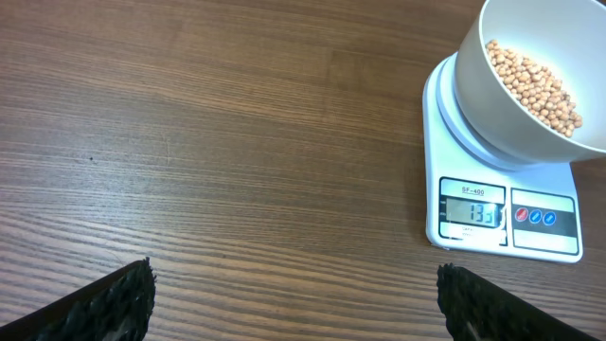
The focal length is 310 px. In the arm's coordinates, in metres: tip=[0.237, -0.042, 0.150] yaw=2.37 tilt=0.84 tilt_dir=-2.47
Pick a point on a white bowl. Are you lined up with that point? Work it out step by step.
White bowl: pixel (552, 29)
Going straight down, the gripper lands at: (274, 288)
Error right in the picture ≈ 0.259 m
Error up in the picture ≈ 0.236 m
Picture right, in the arm's axes = (cos(yaw), sin(yaw)) = (cos(2.37), sin(2.37)) = (-0.717, 0.697)
Picture up, in the arm's axes = (-sin(yaw), cos(yaw)) = (-0.697, -0.717)
Move = error right · picture right + error up · picture up = 0.259 · (-0.717, 0.697) + 0.236 · (-0.697, -0.717) = (-0.350, 0.011) m
Target = tip + move = (0.237, -0.042) + (-0.350, 0.011) = (-0.113, -0.031) m
Distance to move = √((-0.350)² + 0.011²) = 0.350 m
Lined up (within 0.02 m)? 0.350 ≥ 0.02, so no
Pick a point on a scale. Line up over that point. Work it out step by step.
Scale: pixel (504, 200)
Going straight down, the gripper lands at: (274, 288)
Error right in the picture ≈ 0.209 m
Error up in the picture ≈ 0.076 m
Picture right, in the arm's axes = (cos(yaw), sin(yaw)) = (cos(2.37), sin(2.37)) = (-0.717, 0.697)
Picture up, in the arm's axes = (-sin(yaw), cos(yaw)) = (-0.697, -0.717)
Move = error right · picture right + error up · picture up = 0.209 · (-0.717, 0.697) + 0.076 · (-0.697, -0.717) = (-0.203, 0.091) m
Target = tip + move = (0.237, -0.042) + (-0.203, 0.091) = (0.034, 0.049) m
Distance to move = √((-0.203)² + 0.091²) = 0.222 m
Lined up before moving (within 0.02 m)? 0.222 ≥ 0.02, so no
